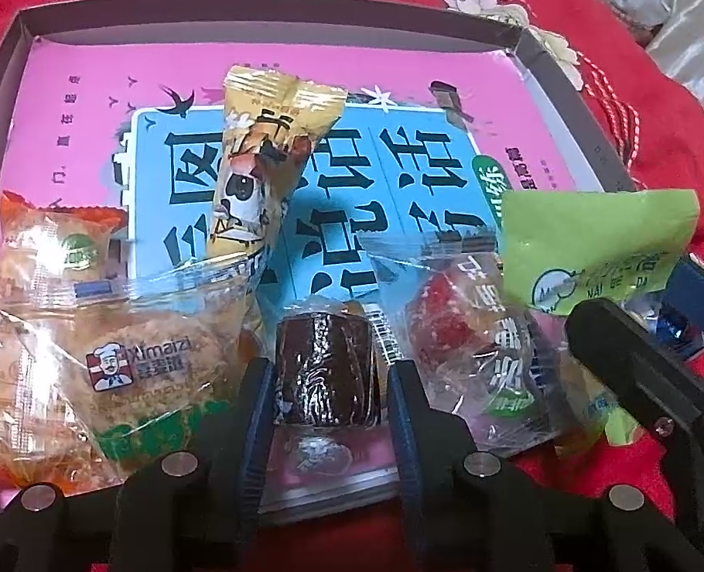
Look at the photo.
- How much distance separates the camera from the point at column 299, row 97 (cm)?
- 14.5 cm
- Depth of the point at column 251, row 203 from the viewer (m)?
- 0.132 m
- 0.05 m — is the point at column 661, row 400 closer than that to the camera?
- No
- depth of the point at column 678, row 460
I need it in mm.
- 83 mm
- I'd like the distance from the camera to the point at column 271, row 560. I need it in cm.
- 12.7 cm
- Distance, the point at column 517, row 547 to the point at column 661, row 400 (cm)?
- 5.8 cm
